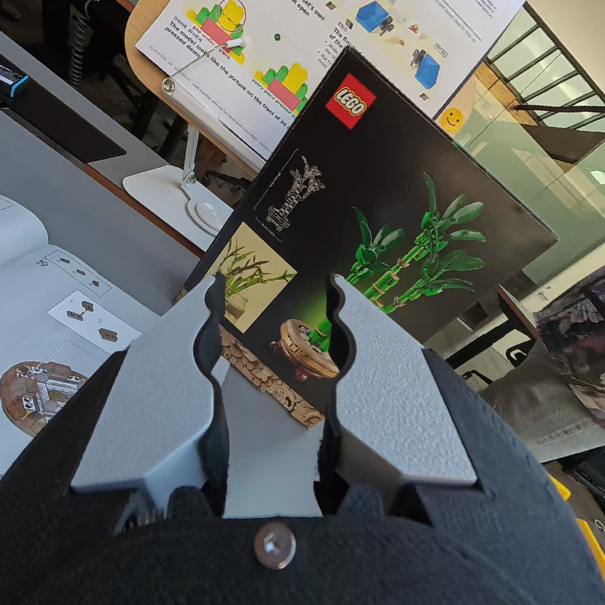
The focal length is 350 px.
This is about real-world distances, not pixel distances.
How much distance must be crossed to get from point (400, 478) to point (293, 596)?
0.090ft

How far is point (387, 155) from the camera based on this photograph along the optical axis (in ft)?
0.812

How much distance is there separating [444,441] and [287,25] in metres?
0.424

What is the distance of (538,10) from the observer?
10.244ft

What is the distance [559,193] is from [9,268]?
15.822 feet

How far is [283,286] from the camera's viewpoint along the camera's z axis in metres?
0.301

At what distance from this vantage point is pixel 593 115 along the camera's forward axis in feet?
11.710

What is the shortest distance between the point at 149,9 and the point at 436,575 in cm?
47.8

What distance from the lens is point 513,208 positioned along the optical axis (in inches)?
9.48

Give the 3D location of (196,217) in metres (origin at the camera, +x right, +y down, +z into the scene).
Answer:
(-0.152, -0.117, 0.474)

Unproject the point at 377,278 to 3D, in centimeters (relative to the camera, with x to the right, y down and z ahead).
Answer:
(5.7, -1.8, 27.8)

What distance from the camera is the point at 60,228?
1.018 ft

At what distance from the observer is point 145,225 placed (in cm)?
39.9

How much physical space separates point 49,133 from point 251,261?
322 mm

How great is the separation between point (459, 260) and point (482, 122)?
4140 mm

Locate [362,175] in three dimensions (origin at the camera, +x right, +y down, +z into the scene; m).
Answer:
(0.042, -0.092, 0.256)

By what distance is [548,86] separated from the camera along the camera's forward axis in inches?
140.07

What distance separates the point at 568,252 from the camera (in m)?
4.221
